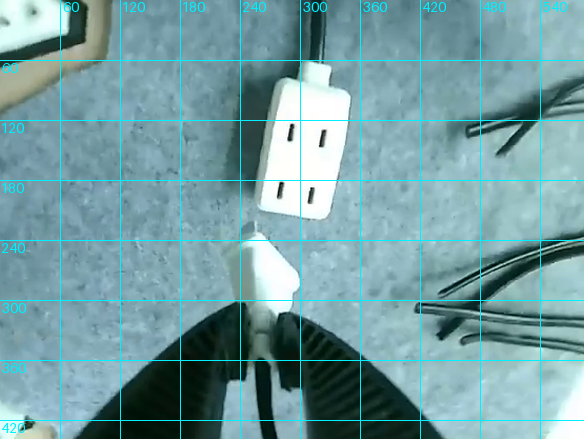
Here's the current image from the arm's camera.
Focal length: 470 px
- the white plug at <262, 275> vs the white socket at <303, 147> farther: white socket
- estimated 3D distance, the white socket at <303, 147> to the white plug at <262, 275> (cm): 5.7
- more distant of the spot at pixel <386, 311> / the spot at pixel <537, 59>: spot at pixel <386, 311>
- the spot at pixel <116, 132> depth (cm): 18.3
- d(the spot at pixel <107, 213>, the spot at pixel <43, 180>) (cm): 2.6
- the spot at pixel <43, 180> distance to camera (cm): 18.6
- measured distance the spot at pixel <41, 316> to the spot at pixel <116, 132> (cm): 8.8
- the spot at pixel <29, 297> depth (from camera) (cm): 20.2
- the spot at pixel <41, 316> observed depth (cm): 20.5
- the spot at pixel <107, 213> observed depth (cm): 19.3
